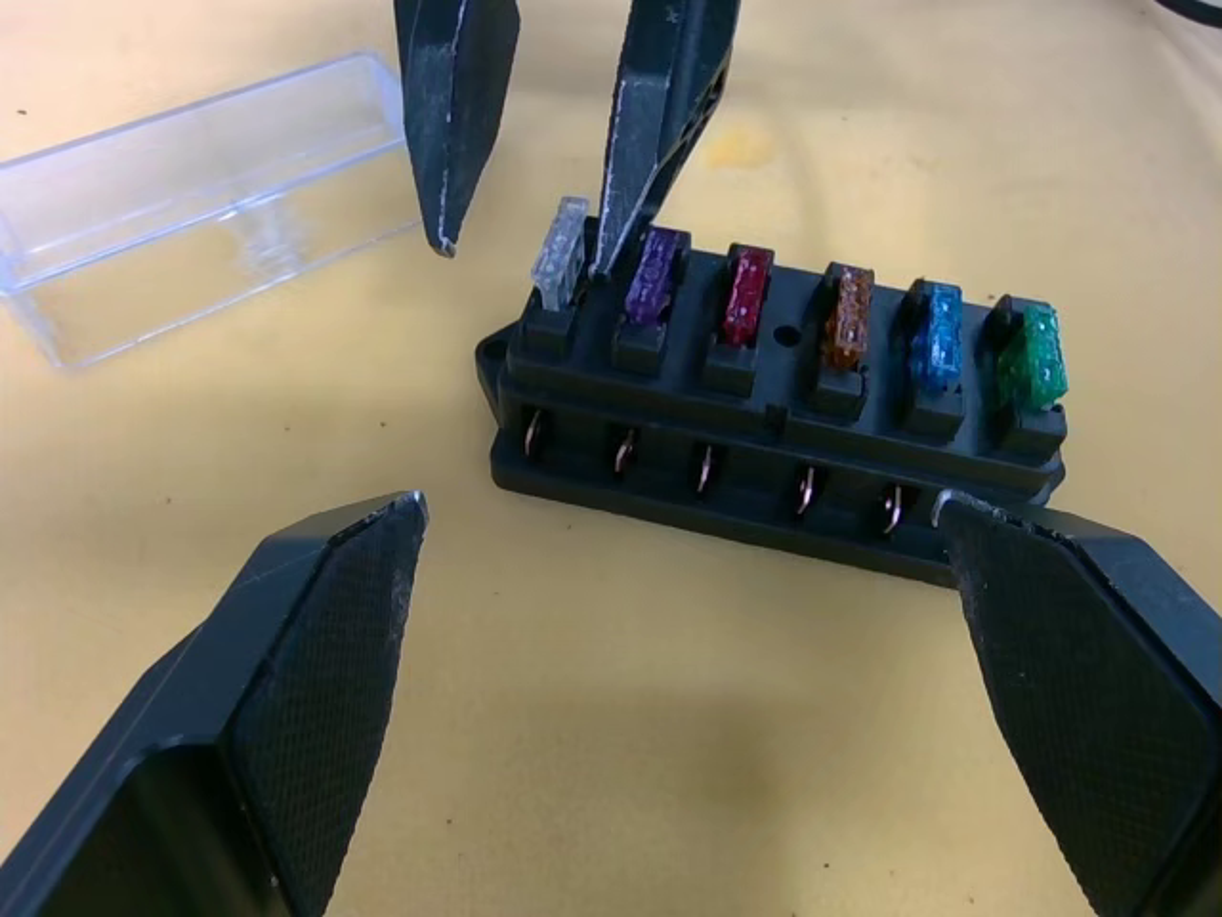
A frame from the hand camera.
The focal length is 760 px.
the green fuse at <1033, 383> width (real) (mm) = 10
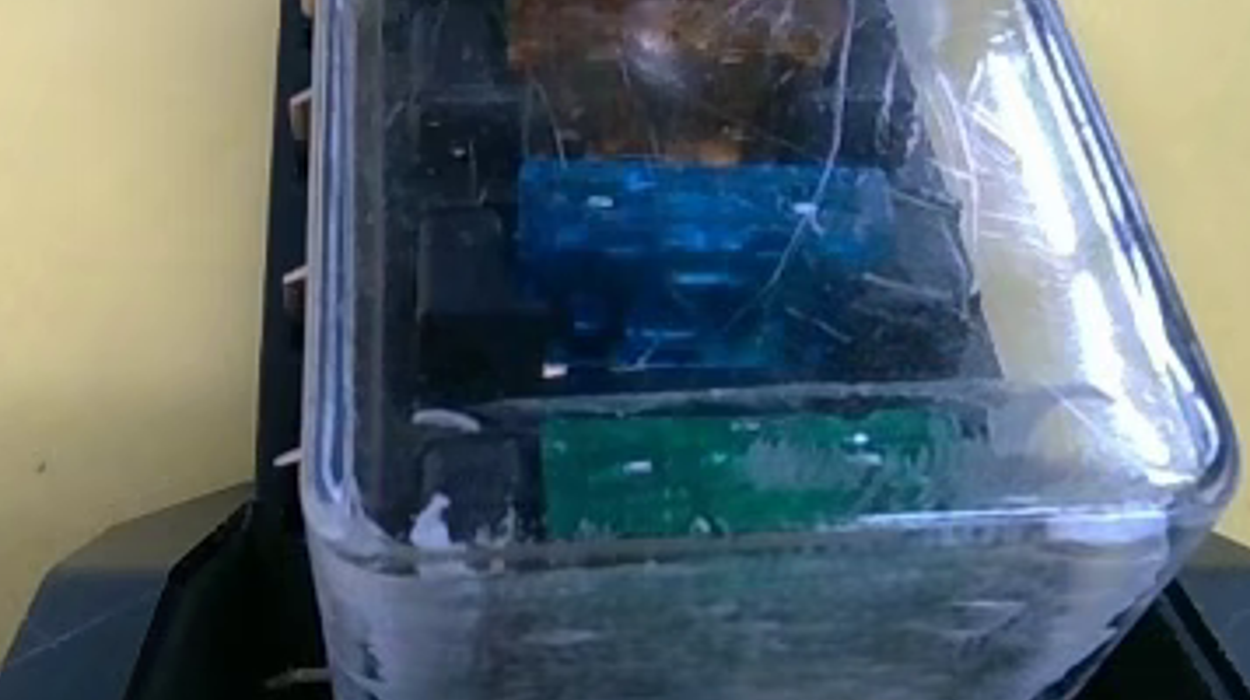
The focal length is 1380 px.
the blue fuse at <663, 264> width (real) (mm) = 18
